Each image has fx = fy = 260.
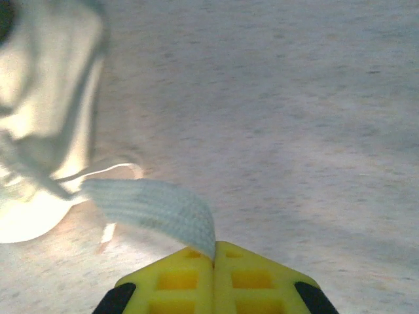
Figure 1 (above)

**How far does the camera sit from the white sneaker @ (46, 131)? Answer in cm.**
21.7

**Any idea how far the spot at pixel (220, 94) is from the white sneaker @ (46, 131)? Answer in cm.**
15.4

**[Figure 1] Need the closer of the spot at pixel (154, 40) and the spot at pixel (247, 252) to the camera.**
spot at pixel (247, 252)

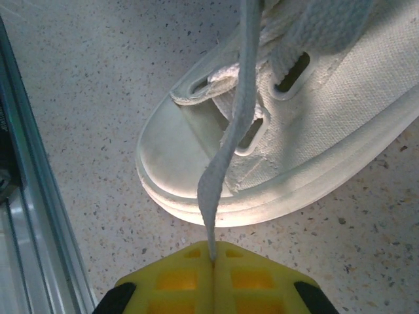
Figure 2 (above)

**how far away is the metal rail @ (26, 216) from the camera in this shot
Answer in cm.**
26.8

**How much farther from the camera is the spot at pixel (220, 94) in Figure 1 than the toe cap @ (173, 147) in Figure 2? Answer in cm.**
9.8

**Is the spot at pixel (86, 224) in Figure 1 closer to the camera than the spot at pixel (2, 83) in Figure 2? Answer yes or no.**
yes

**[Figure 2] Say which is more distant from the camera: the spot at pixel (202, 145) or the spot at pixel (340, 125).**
spot at pixel (202, 145)

